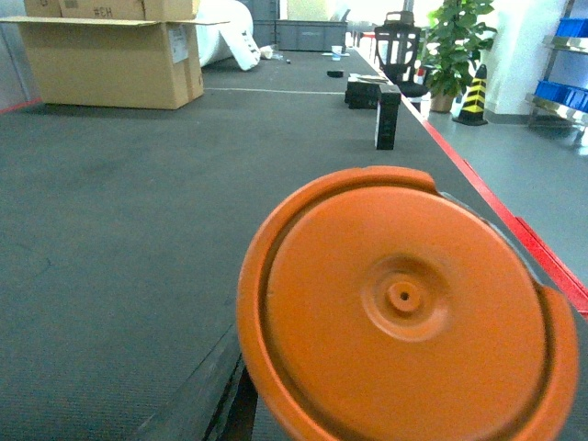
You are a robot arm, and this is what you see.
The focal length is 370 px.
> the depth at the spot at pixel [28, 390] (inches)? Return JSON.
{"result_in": 12.6}
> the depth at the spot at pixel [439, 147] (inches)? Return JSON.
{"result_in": 35.9}
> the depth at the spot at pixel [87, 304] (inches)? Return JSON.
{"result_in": 16.2}
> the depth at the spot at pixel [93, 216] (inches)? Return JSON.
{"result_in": 22.9}
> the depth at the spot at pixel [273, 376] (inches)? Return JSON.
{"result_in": 2.6}
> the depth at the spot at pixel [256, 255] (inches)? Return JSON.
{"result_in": 2.7}
